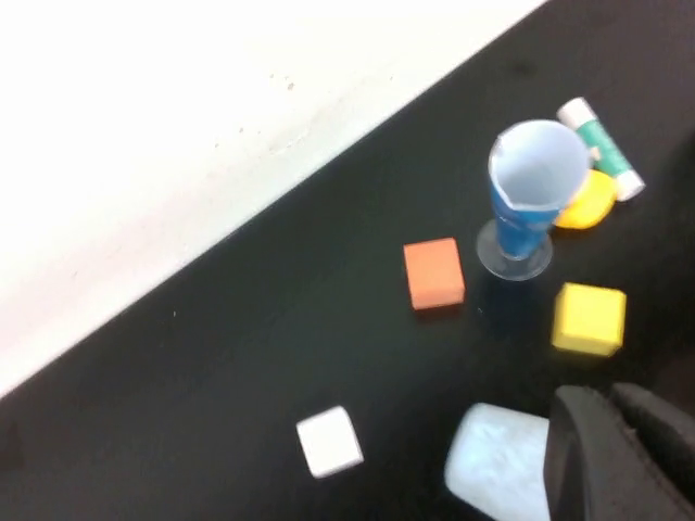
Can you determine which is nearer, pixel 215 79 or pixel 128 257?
pixel 215 79

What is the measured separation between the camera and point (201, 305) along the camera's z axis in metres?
0.53

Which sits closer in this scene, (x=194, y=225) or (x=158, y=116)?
(x=158, y=116)

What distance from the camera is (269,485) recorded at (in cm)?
47.2

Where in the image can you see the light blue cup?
[494, 472]

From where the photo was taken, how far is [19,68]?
32.7 centimetres

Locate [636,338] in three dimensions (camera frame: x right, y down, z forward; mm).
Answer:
(203, 51, 472)

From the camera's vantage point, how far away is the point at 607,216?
0.51 m

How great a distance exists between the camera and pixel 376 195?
0.55m

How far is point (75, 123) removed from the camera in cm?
37.5

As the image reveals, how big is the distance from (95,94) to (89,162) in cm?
5.2

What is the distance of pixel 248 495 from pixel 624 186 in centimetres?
35.9

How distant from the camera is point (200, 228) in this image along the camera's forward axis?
20.74 inches

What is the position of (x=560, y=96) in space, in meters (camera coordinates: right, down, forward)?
(0.178, -0.144, 0.561)

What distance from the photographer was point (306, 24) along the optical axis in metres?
0.43

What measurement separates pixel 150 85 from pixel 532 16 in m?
0.37

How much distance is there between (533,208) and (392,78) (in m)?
0.21

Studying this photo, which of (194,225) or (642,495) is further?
(194,225)
